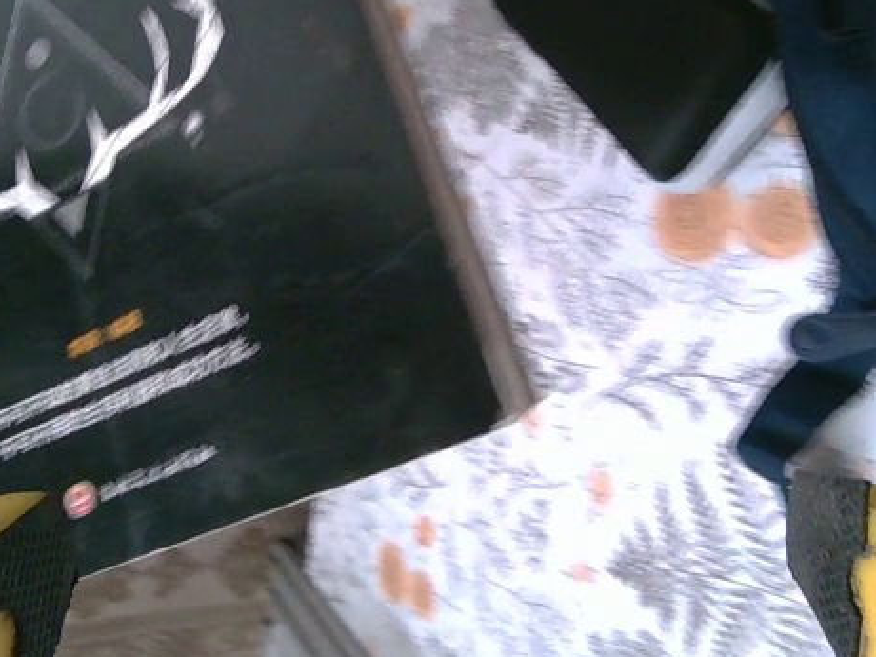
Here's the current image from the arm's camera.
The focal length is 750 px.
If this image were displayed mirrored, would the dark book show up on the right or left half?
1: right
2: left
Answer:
1
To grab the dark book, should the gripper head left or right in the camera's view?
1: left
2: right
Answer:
1
